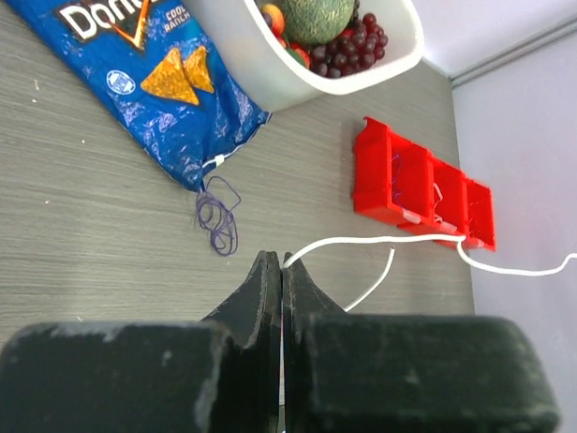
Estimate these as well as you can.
**The spot at (x=112, y=90) is how far from the camera in centimetres?**
38.2

**How far from the camera would you say the spot at (x=153, y=186) is in centimetres?**
41.8

**depth from camera for the spot at (x=470, y=282)
Use centimetres.**
82.8

**distance from the spot at (x=398, y=25) to the spot at (x=154, y=222) in centimetres?**
48.9

